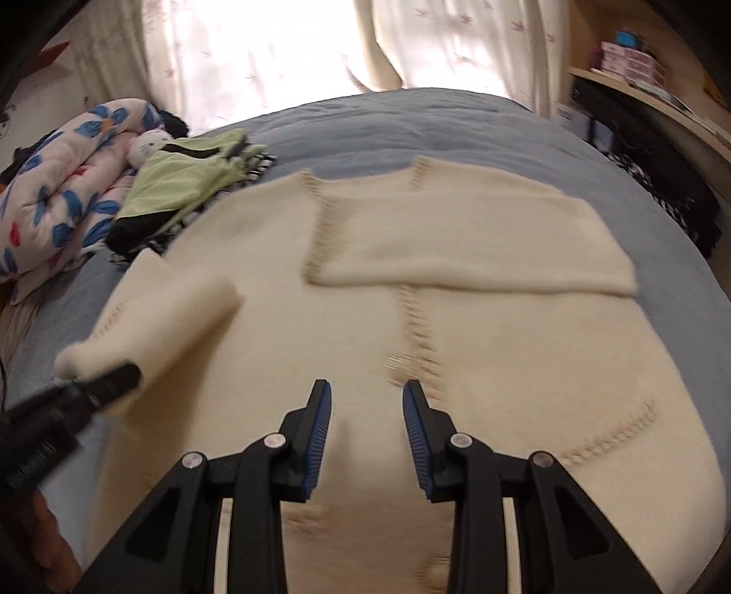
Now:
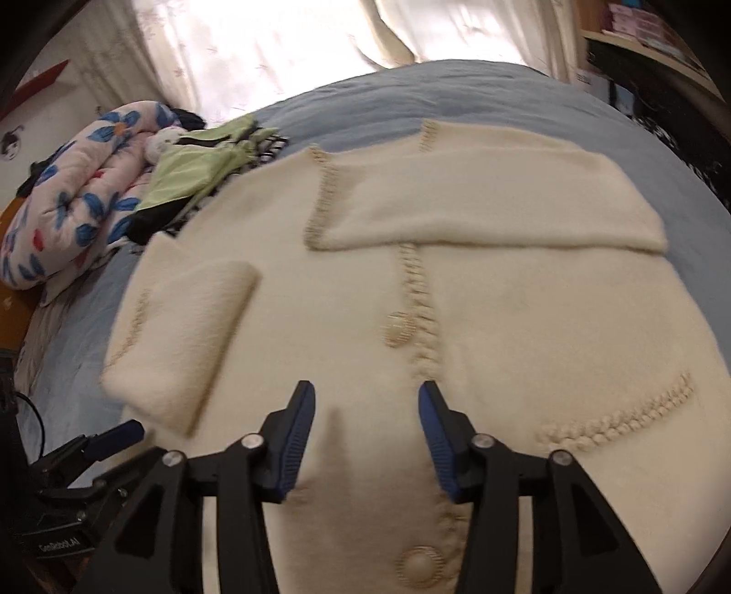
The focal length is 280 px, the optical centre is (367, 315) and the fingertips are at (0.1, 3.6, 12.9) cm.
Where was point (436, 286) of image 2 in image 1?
[435, 330]
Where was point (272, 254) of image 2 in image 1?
[268, 285]
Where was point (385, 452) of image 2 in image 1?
[391, 475]
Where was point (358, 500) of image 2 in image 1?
[363, 516]
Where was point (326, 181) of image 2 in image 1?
[323, 212]
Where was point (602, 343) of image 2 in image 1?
[579, 379]
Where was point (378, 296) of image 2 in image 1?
[380, 336]
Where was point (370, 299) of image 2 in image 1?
[373, 339]
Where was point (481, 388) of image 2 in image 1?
[477, 421]
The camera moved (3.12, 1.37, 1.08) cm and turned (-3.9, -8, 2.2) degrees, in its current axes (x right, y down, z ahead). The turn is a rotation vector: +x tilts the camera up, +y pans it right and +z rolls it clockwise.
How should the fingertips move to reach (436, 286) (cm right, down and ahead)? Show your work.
In image 1: (435, 330)
Lens distortion: small
Without the rotation = (435, 330) rotated by (3.9, 8, -2.2) degrees = (478, 308)
Parallax in x = 478 - 436 = 42 px
Pixels from centre = 478 - 367 = 111 px
Depth = (focal length * move right - pixels from centre * move ahead) / parallax = (280 * 3.12 - 111 * 1.08) / 42 = (873.6 - 119.88) / 42 = 753.72 / 42 = 17.9 cm
Right of the camera ≈ 4.6 cm
Down from the camera ≈ -1.9 cm
Offset = (right, down, depth) - fingertips = (4.6, -1.9, 17.9) - (0.1, 3.6, 12.9) = (4.5, -5.5, 5.0) cm
Is that point where the fingertips would close? no
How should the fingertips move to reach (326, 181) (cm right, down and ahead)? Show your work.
In image 1: (323, 212)
Lens distortion: small
Without the rotation = (323, 212) rotated by (3.9, 8, -2.2) degrees = (357, 192)
Parallax in x = 357 - 326 = 31 px
Pixels from centre = 357 - 367 = -10 px
Depth = (focal length * move right - pixels from centre * move ahead) / parallax = (280 * 3.12 - (-10) * 1.08) / 31 = (873.6 - (-10.8)) / 31 = 884.4 / 31 = 28.5 cm
Right of the camera ≈ -4.5 cm
Down from the camera ≈ -15.0 cm
Offset = (right, down, depth) - fingertips = (-4.5, -15.0, 28.5) - (0.1, 3.6, 12.9) = (-4.6, -18.6, 15.6) cm
Is that point where the fingertips would close? no
